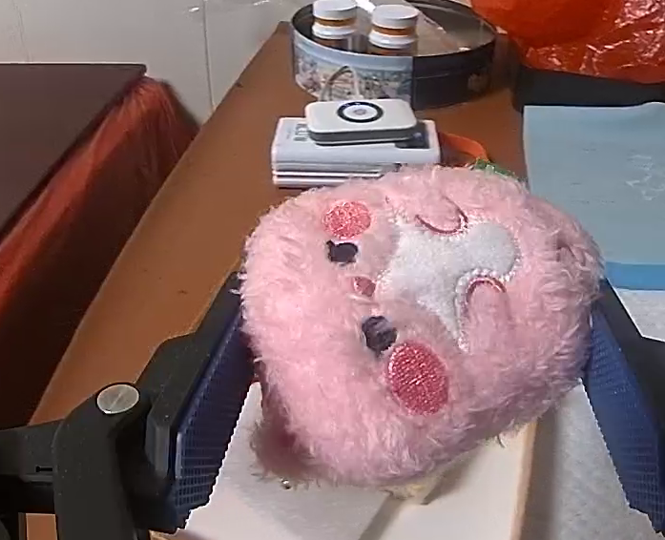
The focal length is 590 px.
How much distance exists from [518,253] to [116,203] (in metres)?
0.769

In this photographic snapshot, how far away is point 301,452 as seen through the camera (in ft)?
0.326

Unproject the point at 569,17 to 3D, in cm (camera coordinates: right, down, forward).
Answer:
(26.0, -27.4, 56.6)

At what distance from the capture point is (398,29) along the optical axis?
1.939 ft

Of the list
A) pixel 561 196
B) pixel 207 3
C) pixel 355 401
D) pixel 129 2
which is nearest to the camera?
pixel 355 401

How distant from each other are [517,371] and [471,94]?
60.9 cm

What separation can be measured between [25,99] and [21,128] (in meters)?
0.106

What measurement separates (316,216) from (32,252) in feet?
1.979

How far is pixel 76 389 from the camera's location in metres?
0.353

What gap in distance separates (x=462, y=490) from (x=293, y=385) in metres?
0.244

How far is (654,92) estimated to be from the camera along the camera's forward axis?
57.3 cm

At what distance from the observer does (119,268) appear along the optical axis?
1.440ft

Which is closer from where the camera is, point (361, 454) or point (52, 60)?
point (361, 454)

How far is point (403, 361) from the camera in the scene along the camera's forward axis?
92 mm

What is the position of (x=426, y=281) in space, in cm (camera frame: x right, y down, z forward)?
(1.5, 0.2, 9.7)

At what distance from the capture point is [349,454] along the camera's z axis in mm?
92

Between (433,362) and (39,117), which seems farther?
(39,117)

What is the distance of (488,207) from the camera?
0.340ft

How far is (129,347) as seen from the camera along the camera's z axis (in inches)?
15.06

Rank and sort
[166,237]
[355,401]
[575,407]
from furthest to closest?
[166,237]
[575,407]
[355,401]

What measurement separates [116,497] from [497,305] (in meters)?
0.066

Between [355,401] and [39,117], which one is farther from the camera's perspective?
[39,117]

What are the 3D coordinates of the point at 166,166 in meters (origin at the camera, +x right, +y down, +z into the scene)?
(-0.278, -0.162, 0.941)
